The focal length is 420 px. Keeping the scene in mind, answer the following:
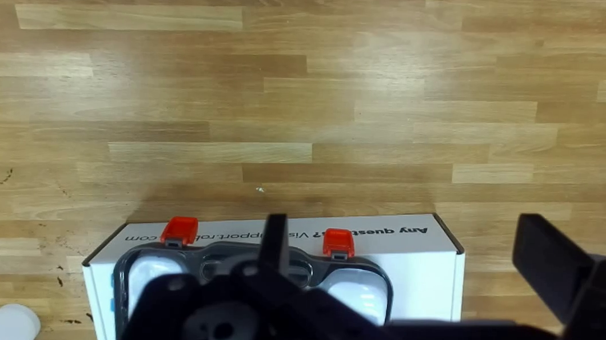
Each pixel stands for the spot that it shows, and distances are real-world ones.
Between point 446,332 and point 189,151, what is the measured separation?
1.616ft

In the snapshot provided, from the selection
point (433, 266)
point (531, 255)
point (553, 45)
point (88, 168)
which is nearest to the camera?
point (531, 255)

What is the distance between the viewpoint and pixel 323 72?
1.687 feet

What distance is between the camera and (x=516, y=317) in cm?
59.4

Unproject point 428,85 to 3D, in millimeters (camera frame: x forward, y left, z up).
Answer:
(514, -155, 105)

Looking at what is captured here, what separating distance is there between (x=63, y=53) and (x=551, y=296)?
1.834ft

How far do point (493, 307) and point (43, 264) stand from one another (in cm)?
63.7

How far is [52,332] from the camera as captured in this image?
2.065ft

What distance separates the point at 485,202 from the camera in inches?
21.73

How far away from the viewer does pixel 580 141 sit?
1.726ft

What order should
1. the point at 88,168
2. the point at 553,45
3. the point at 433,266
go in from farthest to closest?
the point at 88,168, the point at 553,45, the point at 433,266

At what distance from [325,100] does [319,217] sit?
0.157 meters

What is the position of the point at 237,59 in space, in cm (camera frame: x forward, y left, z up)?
(51.3, 7.8, 13.4)

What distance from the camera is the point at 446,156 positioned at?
537mm

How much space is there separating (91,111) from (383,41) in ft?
1.209

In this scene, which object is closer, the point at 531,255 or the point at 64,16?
the point at 531,255

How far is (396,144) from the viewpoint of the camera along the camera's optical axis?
53.6 cm

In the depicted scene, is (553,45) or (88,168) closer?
(553,45)

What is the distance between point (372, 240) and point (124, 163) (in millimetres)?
330

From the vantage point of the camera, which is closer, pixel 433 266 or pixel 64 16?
pixel 433 266

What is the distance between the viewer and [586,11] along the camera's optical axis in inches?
19.01

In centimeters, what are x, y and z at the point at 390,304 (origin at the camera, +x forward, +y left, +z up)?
(42.2, -8.9, -13.8)

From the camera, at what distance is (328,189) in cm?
55.6
